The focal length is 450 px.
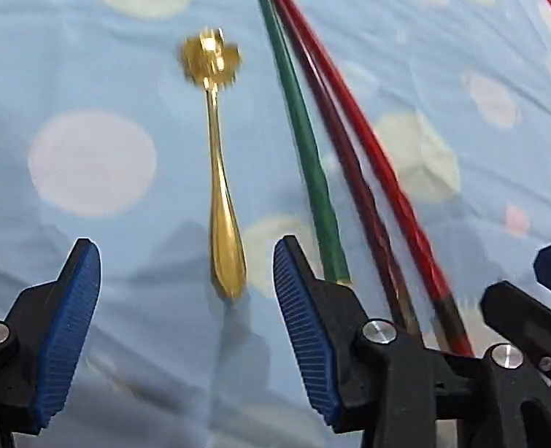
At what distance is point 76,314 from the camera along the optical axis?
94 millimetres

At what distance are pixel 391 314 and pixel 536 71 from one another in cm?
25.8

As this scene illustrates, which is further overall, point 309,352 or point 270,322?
point 270,322

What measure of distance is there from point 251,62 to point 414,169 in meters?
0.10

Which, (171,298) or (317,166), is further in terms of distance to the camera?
(317,166)

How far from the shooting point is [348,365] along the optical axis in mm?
83

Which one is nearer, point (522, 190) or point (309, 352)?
point (309, 352)

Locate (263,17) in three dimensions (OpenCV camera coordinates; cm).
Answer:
(-0.4, -10.8, 22.1)

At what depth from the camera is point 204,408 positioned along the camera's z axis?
13.8 cm

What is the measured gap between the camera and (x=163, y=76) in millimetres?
183

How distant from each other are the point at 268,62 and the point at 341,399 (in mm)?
172

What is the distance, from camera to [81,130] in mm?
160

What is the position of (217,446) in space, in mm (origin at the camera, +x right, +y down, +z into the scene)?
(-15, 74, 135)

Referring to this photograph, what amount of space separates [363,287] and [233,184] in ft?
0.22

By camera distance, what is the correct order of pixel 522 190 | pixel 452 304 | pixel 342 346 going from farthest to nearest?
pixel 522 190, pixel 452 304, pixel 342 346

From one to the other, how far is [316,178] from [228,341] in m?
0.08

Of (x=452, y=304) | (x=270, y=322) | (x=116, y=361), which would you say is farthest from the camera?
(x=452, y=304)

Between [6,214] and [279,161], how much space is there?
109 mm

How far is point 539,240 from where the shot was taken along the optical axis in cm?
22.4

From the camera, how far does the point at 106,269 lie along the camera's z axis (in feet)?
0.47

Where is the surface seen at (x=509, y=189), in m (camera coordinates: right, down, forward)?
(0.133, -0.013, 0.230)

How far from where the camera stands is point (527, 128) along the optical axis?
0.864 feet

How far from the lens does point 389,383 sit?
0.07 m
